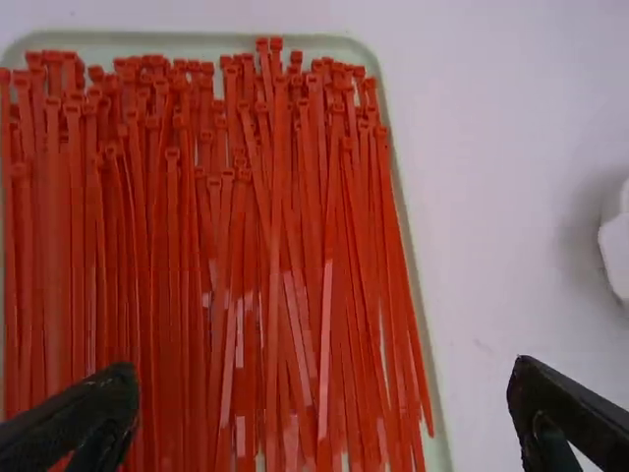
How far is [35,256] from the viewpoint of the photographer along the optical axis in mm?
232

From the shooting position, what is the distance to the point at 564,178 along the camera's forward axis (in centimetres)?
33.2

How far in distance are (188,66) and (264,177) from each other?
0.331ft

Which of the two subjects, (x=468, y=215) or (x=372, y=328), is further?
(x=468, y=215)

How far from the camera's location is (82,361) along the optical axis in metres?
0.223

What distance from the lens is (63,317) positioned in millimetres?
226

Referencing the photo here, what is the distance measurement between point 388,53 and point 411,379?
259 mm

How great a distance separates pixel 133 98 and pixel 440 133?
234mm

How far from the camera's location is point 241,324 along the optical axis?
24.8cm

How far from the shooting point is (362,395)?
254mm

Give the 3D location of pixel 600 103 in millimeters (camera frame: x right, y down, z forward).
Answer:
(263, -128, 359)

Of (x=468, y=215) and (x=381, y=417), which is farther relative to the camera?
(x=468, y=215)

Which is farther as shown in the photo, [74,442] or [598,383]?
[598,383]

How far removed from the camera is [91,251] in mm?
235

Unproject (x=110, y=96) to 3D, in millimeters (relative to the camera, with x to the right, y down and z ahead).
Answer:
(-144, -97, 257)

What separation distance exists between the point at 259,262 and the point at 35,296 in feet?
0.441

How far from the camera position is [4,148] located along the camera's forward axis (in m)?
0.236

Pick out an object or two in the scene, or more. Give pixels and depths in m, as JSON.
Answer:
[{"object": "pale green tray", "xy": [344, 47], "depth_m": 0.307}]
